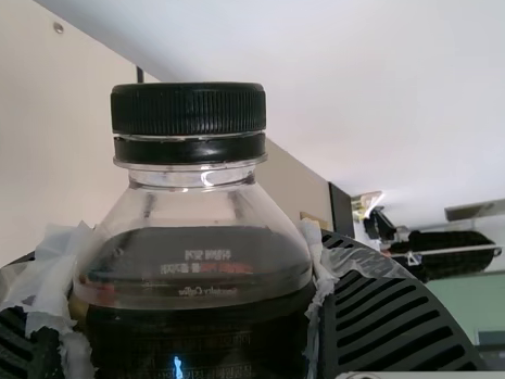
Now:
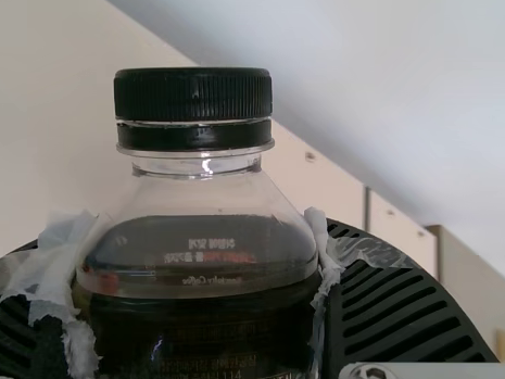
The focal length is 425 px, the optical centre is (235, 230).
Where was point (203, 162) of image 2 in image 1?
moved
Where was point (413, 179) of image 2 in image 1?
[193, 48]
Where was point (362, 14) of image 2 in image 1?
out of view
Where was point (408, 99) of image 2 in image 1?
out of view
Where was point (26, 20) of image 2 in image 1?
out of view
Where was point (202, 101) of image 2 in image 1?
moved
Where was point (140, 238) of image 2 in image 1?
moved
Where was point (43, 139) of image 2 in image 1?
out of view
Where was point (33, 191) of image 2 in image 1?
out of view
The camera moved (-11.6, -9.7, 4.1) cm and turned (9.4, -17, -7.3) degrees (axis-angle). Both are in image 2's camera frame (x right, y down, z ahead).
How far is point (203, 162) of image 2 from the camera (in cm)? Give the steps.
Match in image 1: it moved, so can't triangulate
Estimated depth ≈ 9.6 cm
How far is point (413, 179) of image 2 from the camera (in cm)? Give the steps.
Match in image 1: (193, 48)
Lens distortion: small
Corrected for the turn = (193, 48) rotated by (-9.4, 17, 7.3) degrees = (338, 127)
Shift in x = 338 - 413 = -75 px
Pixels from centre = 338 - 235 = 103 px
Depth = (focal length × move right - pixels from centre × move ahead) / shift = (425 × (-11.6) - 103 × 4.1) / (-75) = (-4930 - 422.3) / (-75) = -5352.3 / (-75) = 71.4 cm
